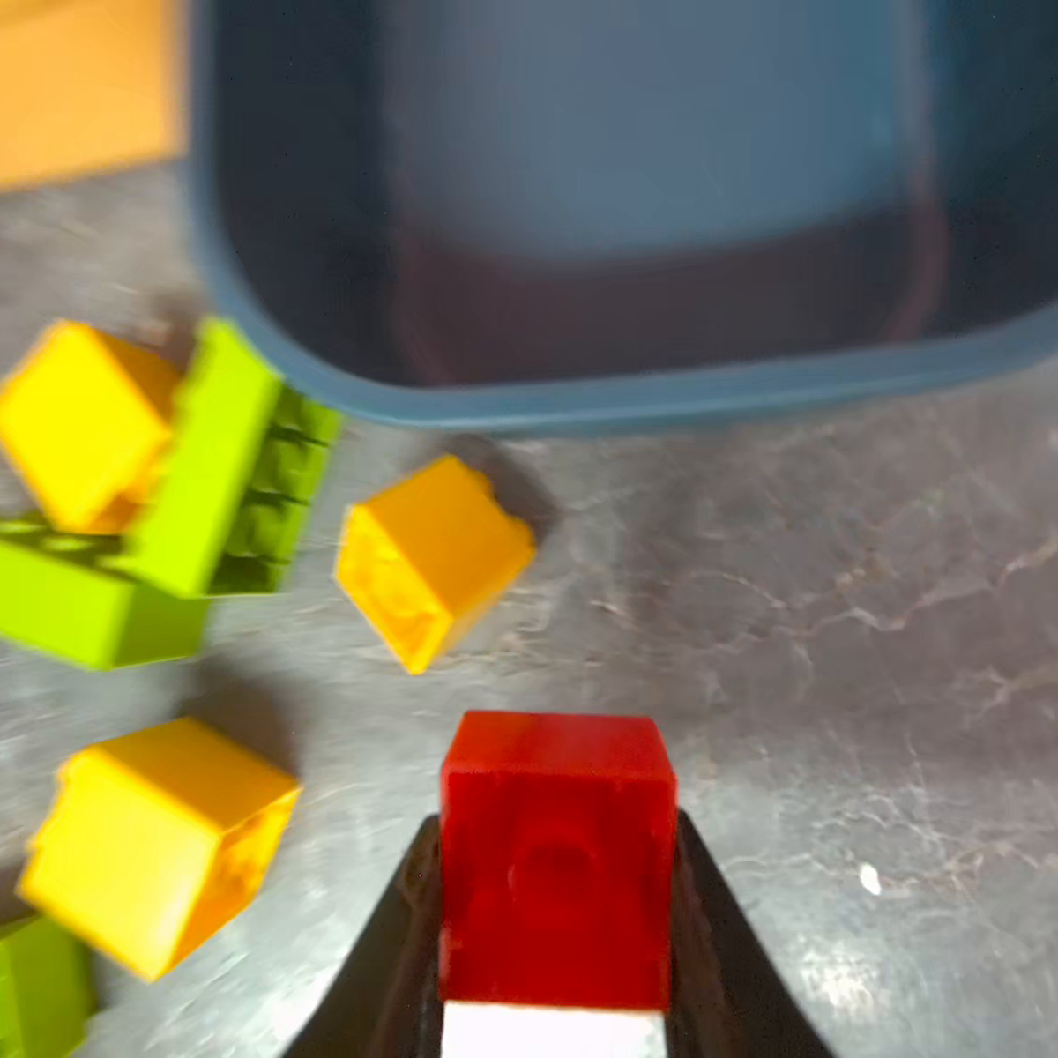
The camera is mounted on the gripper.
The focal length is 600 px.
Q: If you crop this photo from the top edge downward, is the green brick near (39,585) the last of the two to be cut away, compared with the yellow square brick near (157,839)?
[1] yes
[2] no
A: [2]
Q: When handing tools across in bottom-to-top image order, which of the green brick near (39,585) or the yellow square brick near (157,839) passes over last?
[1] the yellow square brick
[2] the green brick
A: [2]
